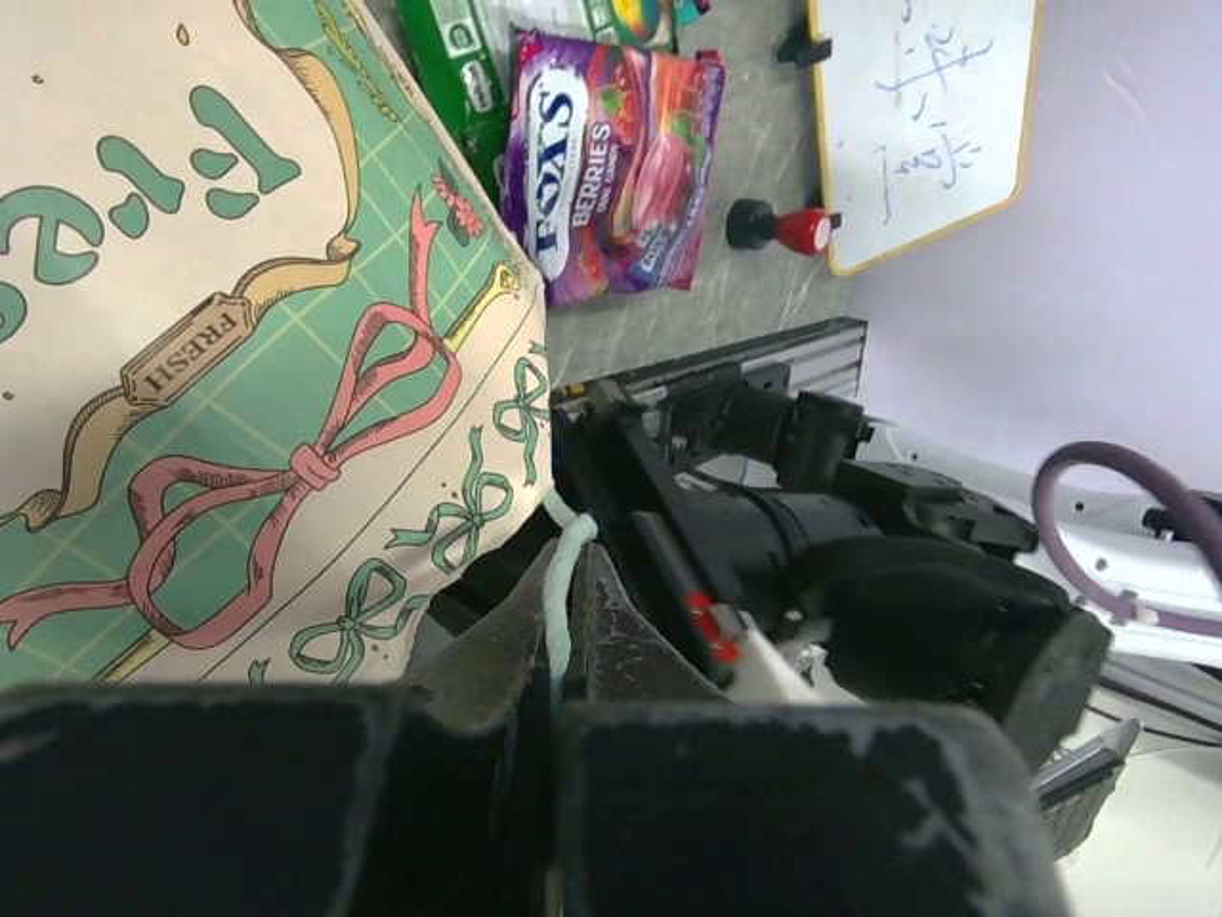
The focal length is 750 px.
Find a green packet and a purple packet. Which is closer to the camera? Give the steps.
Green packet: at (461, 39), depth ≈ 33.3 cm
Purple packet: at (608, 163), depth ≈ 37.8 cm
Depths: 33.3 < 37.8
Closer: green packet
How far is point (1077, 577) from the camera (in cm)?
30.3
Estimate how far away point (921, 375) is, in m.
0.850
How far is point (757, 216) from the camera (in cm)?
59.7
